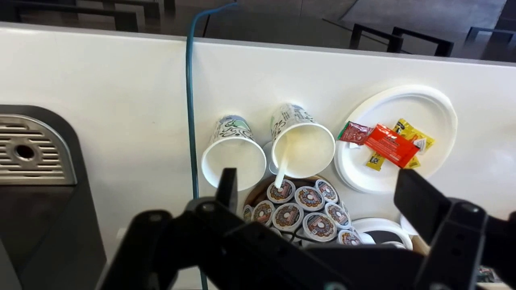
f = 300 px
- 2.3 centimeters of clearance, enough for the Donut Shop coffee pod at [308, 197]?
= no
- Give the depth of the Donut Shop coffee pod at [308, 197] relative to the camera. Give it in centimeters. Round it. Leave out the unit.
= 48
- How long would a straight line from the Donut Shop coffee pod at [308, 197] to the white plate at [416, 103] be, in centimeters? Round it. Leave out the unit.
= 25
- What's the z-distance of the white plate at [416, 103] from the camera, in centimeters? Round it. Leave out the unit.
= 51
